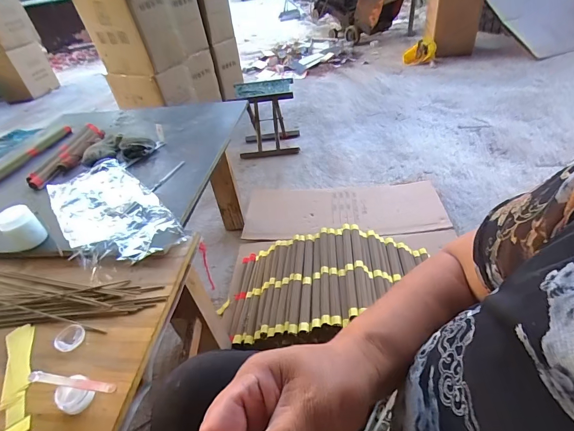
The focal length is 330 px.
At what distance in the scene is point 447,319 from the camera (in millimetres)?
258

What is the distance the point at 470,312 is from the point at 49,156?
40.64 inches

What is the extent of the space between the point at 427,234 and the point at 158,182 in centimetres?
83.0

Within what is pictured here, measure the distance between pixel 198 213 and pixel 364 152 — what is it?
0.799 meters

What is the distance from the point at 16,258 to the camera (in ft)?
2.004

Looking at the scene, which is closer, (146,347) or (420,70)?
(146,347)

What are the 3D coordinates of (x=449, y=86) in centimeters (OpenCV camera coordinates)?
(95.8, -75.7, 194.7)

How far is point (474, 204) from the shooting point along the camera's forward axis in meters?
1.186

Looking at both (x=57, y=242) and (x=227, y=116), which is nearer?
(x=57, y=242)

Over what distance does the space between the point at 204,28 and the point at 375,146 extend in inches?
50.42

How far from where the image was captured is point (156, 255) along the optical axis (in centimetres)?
56.1

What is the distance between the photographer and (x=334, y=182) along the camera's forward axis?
139.5 centimetres

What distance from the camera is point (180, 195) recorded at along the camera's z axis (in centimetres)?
66.5

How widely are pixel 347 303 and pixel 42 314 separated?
0.607 m

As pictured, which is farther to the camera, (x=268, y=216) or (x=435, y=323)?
(x=268, y=216)

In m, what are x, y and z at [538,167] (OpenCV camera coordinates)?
(0.973, -0.185, 1.278)

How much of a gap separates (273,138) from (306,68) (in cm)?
106.6

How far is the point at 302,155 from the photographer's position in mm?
1581

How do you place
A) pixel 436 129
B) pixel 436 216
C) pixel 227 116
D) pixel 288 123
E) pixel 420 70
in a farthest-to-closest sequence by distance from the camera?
pixel 420 70, pixel 288 123, pixel 436 129, pixel 436 216, pixel 227 116

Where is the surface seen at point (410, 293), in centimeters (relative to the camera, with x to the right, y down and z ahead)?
(10.3, 6.5, 27.4)

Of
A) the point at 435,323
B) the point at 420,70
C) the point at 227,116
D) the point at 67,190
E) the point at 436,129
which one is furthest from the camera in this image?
the point at 420,70

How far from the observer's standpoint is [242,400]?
0.568 ft

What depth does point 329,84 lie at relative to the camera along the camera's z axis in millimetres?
2269
